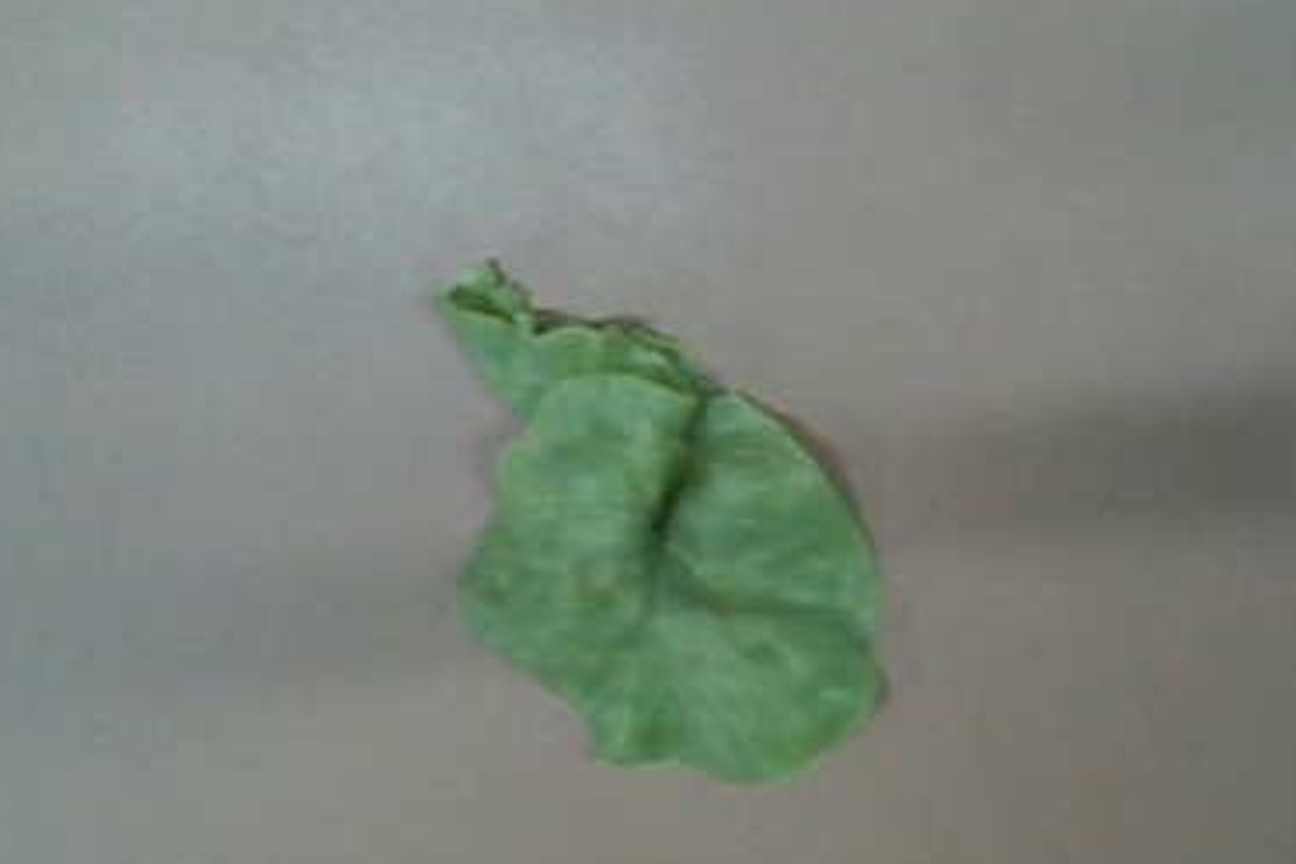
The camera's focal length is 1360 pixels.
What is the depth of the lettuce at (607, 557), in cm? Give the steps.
True size ≈ 9.3 cm
Edge pixels: (509, 662), (755, 402)
Apparent size = sqrt((755 - 509)^2 + (662 - 402)^2) = 358 px
Distance = focal length * true size / apparent size = 1360 * 9.3 / 358 = 35.3 cm
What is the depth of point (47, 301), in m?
0.358
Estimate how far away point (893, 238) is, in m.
0.316
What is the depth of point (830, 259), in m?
0.320
